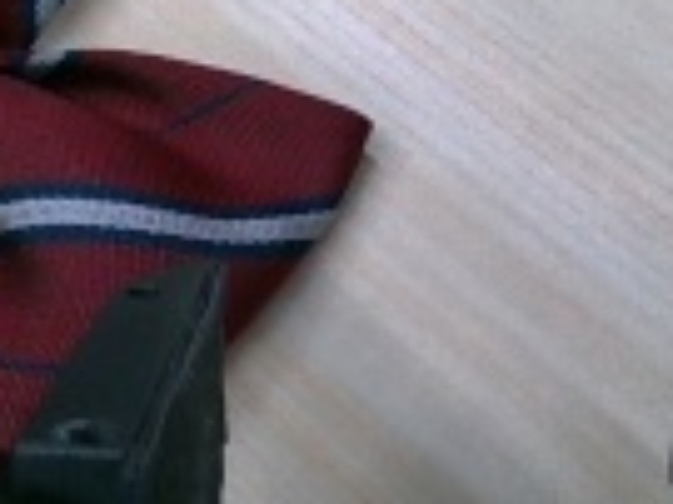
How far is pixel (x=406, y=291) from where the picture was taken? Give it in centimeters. 13.1 centimeters
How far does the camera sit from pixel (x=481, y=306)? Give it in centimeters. 12.9 centimeters
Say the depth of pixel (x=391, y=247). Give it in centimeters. 13.3 centimeters
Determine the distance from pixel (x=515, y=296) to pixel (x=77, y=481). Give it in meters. 0.073 meters
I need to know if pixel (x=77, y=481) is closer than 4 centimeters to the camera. Nope
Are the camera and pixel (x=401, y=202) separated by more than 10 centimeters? Yep
